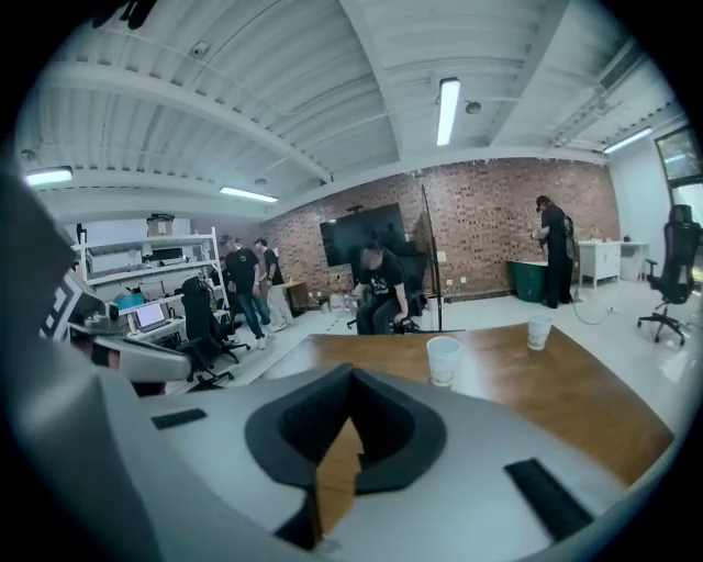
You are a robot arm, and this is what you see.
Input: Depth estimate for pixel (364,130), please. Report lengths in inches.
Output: approx. 76.5 in
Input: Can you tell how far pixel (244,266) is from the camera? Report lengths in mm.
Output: approx. 2217 mm
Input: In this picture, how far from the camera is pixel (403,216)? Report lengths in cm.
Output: approx. 277.9 cm
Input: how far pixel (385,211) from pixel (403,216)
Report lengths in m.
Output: approx. 0.807 m
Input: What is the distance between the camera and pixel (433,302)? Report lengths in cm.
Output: approx. 260.1 cm
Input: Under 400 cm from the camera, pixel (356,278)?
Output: yep
